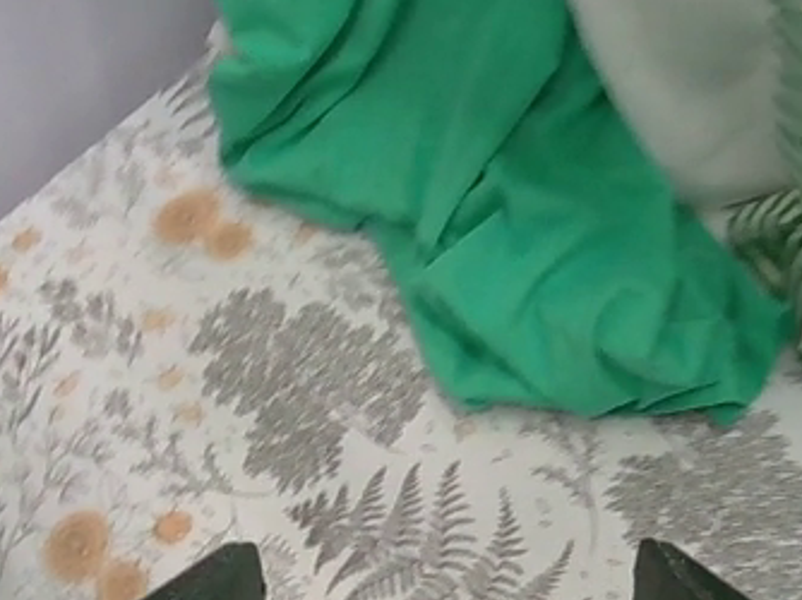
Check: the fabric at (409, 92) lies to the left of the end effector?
Yep.

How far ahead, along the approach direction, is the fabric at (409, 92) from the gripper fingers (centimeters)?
About 39.4 cm along the axis.

